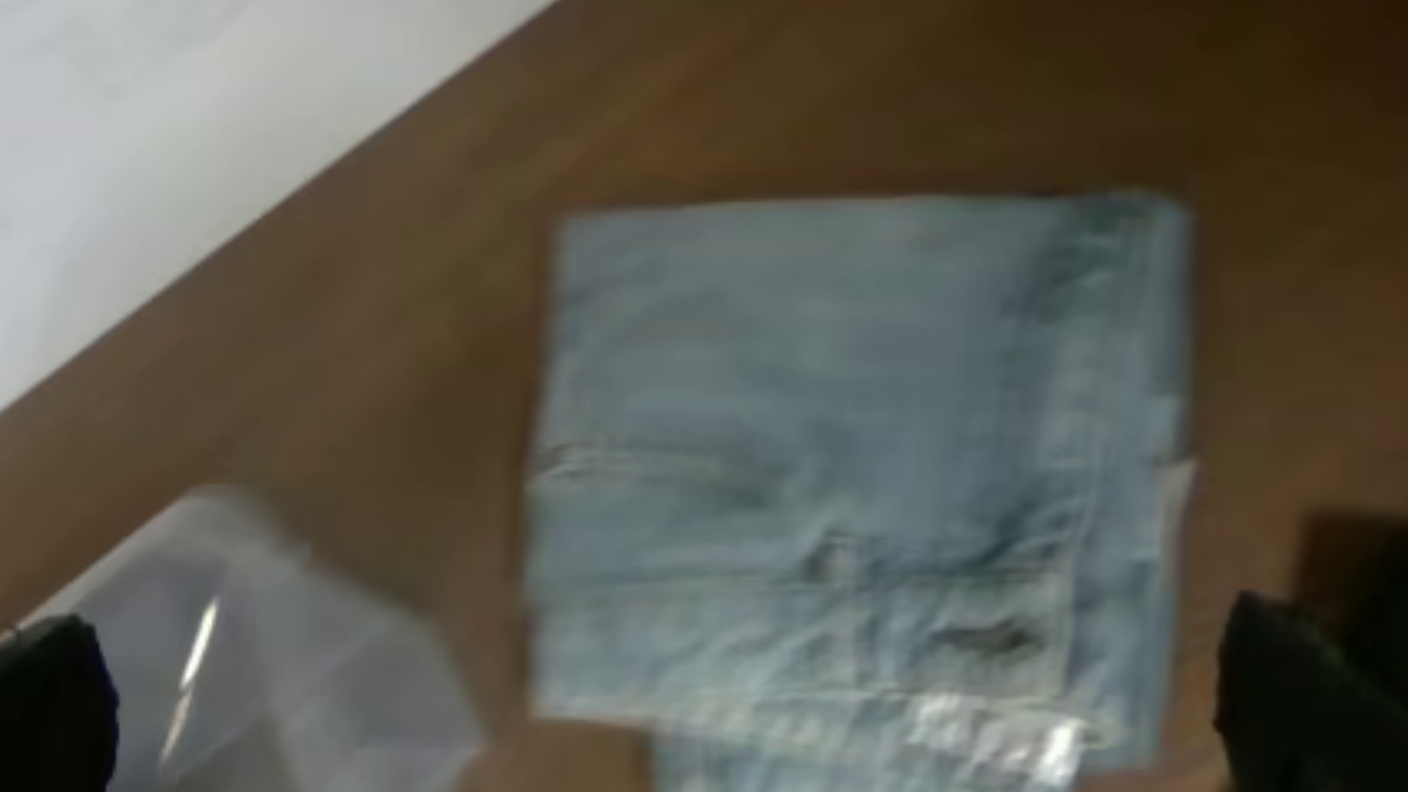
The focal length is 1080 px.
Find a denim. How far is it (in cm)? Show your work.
Pixel: (853, 482)
Endpoints: (528, 494), (1177, 513)
Size in pixels = √((1177 - 528)² + (513 - 494)²) = 649 px
Real size ≈ 23.1 cm
Depth = focal length × real size / size in pixels = 1080 × 23.1 / 649 = 38.4 cm
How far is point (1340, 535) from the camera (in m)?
0.349
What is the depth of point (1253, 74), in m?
0.420
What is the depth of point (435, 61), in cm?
57.6
